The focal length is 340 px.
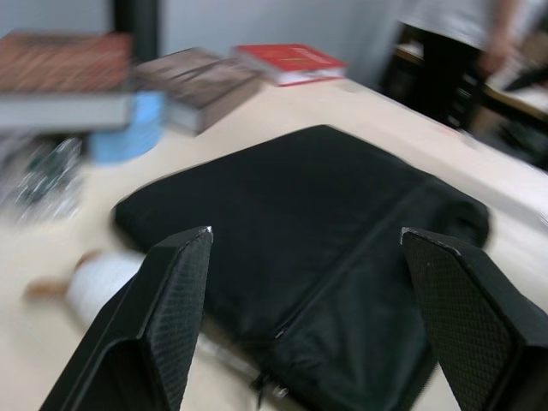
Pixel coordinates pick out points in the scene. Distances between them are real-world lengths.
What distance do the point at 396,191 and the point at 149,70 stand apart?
0.436 m

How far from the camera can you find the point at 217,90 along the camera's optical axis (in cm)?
53.5

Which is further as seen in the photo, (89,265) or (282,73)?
(282,73)

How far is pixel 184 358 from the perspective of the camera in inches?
2.91

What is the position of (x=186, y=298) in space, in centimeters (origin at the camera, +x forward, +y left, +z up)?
(7.6, 2.0, -2.2)

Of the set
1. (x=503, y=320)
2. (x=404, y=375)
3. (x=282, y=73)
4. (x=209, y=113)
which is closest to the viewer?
(x=503, y=320)

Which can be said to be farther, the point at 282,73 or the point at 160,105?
the point at 282,73

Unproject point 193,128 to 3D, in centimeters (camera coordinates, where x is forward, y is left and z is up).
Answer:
(49.5, 11.7, 10.9)

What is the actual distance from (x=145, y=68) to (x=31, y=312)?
1.441ft

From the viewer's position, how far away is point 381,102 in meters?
0.798

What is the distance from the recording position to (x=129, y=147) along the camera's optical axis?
0.410 meters

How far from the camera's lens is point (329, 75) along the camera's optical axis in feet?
2.747

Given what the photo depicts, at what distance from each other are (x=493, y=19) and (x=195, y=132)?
947mm

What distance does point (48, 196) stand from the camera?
0.328 m

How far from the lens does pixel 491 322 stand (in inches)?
2.45

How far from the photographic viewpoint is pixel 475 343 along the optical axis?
0.066 meters

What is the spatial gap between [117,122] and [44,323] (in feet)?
0.723
